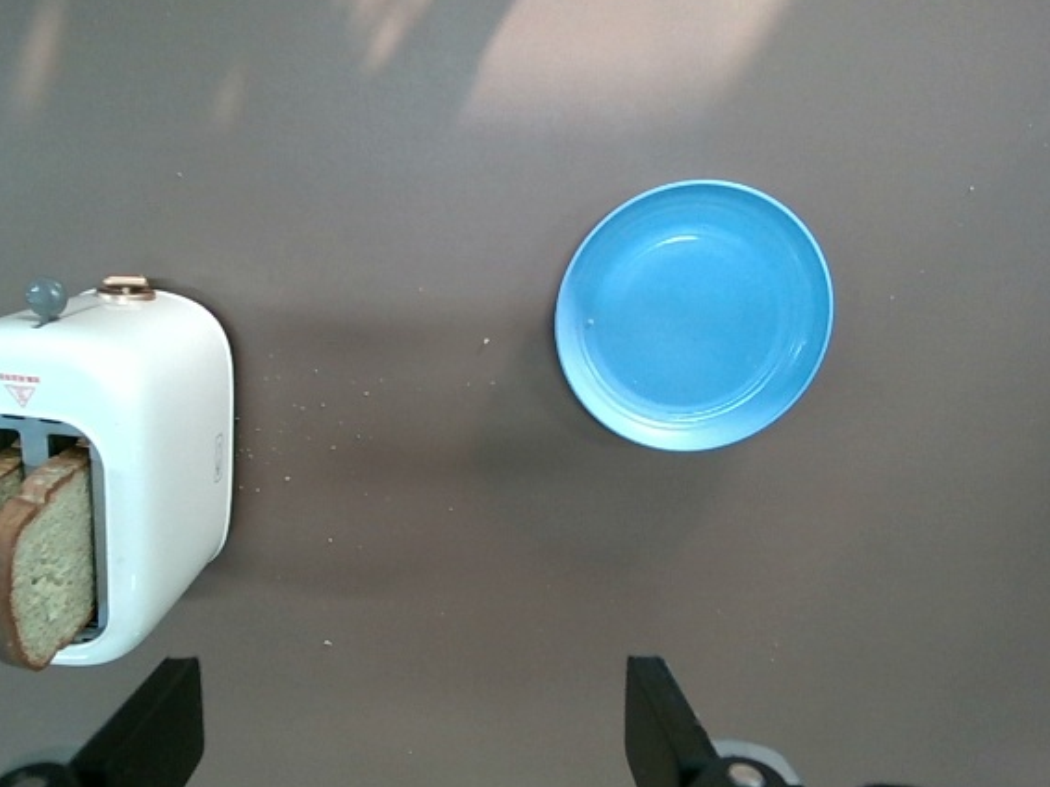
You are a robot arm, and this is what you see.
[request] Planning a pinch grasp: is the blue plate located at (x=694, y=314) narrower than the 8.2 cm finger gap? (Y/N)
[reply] N
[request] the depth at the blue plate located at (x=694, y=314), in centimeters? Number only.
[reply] 53.7
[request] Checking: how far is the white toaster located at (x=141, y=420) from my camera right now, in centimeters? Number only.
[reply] 42.4
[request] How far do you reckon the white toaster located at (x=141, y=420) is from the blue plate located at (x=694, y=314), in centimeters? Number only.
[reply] 38.8
